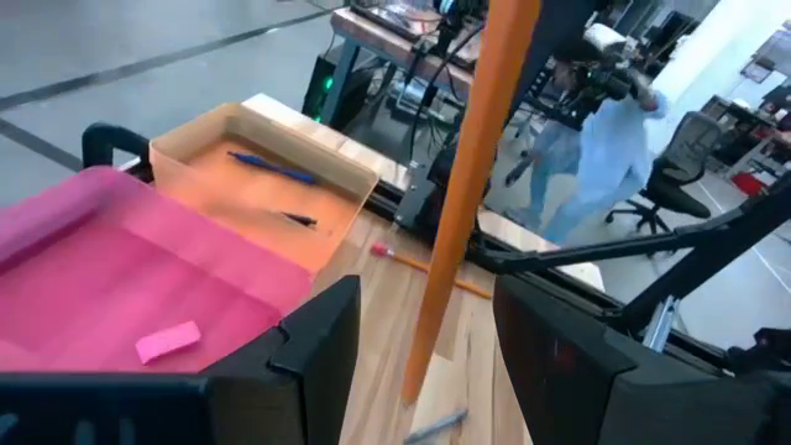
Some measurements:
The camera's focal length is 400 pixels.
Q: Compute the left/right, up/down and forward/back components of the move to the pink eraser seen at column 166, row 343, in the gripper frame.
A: 226 mm to the left; 172 mm down; 213 mm forward
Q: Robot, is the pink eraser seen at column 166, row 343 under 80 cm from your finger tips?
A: yes
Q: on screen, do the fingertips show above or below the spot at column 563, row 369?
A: above
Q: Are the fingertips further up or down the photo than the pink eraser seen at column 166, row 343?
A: up
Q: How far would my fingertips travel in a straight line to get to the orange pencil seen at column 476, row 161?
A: 46 mm
